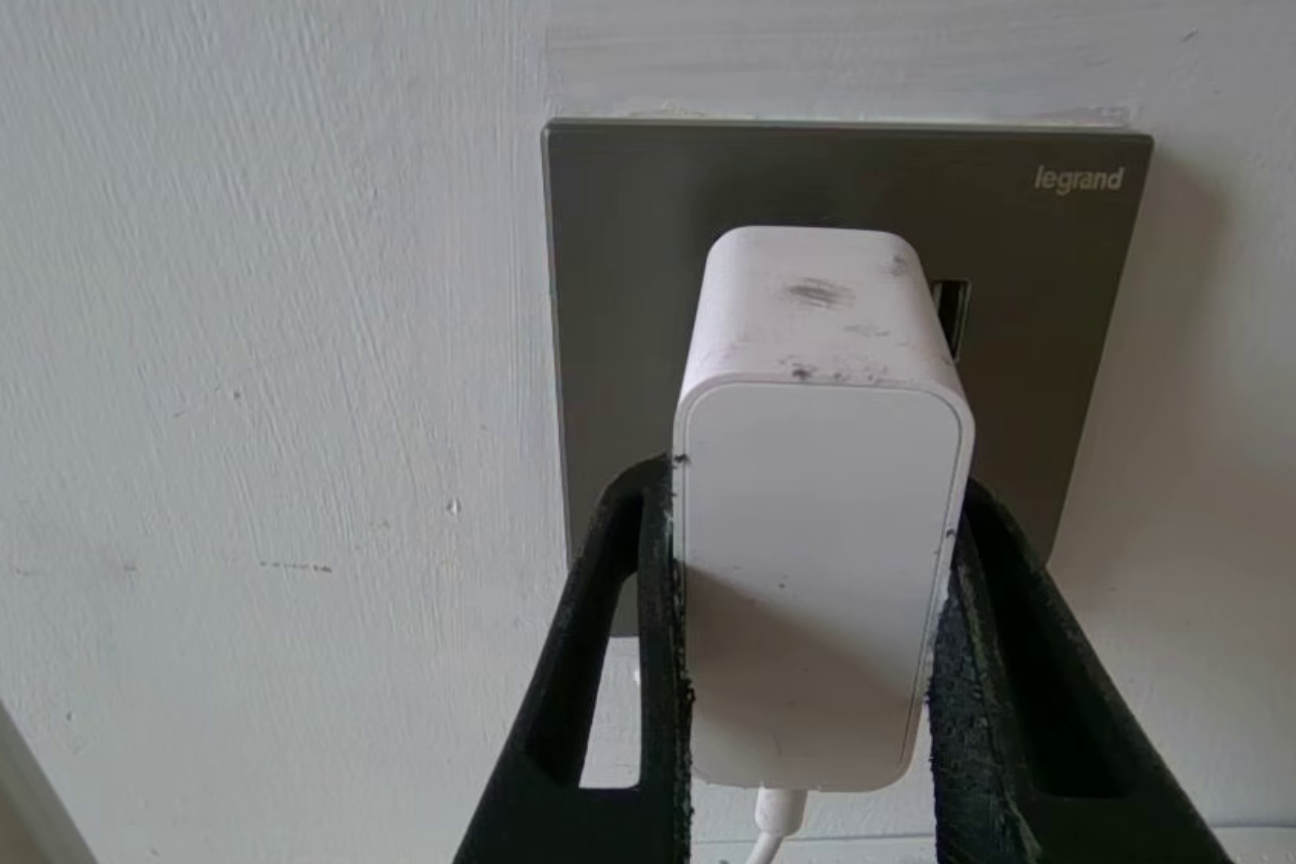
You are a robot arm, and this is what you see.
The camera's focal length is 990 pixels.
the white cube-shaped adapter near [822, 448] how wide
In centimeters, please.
3.0 centimeters
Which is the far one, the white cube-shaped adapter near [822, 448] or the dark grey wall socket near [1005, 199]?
The dark grey wall socket.
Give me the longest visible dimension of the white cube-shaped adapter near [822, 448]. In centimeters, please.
Best guess, 7.3 centimeters.
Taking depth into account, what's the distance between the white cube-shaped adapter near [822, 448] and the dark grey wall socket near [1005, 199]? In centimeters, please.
The distance is about 7.0 centimeters.
